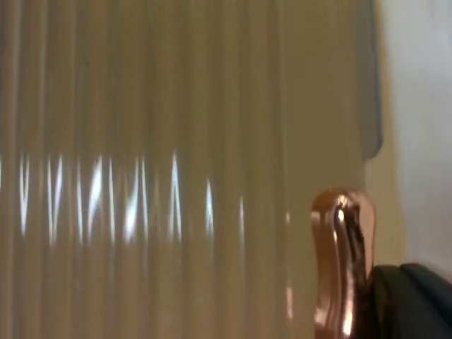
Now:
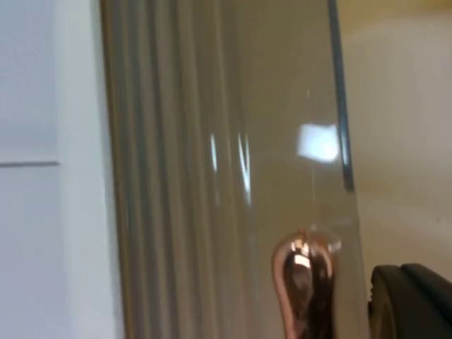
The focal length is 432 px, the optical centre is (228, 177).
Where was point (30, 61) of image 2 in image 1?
out of view
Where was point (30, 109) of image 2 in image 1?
out of view
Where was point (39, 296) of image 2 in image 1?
out of view
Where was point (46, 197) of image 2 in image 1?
out of view
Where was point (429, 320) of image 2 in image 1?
on the gripper
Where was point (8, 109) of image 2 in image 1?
out of view
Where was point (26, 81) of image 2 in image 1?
out of view
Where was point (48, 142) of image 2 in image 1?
out of view
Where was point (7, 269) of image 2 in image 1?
out of view
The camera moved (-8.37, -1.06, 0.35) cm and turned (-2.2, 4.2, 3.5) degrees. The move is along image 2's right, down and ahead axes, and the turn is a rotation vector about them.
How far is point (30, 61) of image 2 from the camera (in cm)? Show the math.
In image 1: out of view, so can't triangulate
Estimated depth ≈ 34.6 cm
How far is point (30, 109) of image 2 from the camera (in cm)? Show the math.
In image 1: out of view, so can't triangulate
Estimated depth ≈ 35.3 cm
